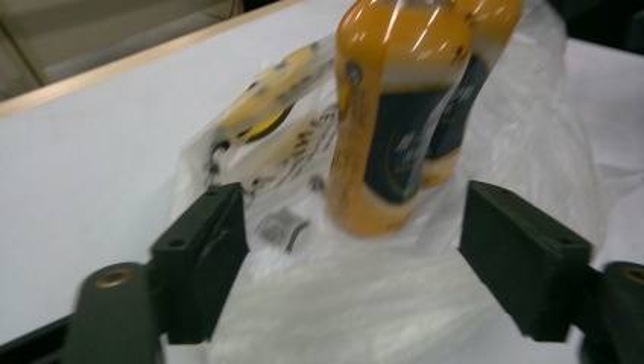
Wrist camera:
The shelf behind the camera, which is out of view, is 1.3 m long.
What depth does the camera see the bottles located at (395, 114) at, in inches? Digits only.

5.8

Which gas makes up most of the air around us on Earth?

Nitrogen

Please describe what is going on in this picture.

Two orange containers with dark labels stand on a crumpled, see-through plastic bag on a white table. The black fingers of a gripper reach in from the left and right. The picture is a little blurry.

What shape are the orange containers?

They are roughly cylindrical, with rounded edges near the top.

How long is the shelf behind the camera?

The shelf behind the camera is 1.3 m long.

What's the z-distance of point (444, 261) from the camera, in inches? Digits only.

8.3

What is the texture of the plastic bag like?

Wrinkled and shiny

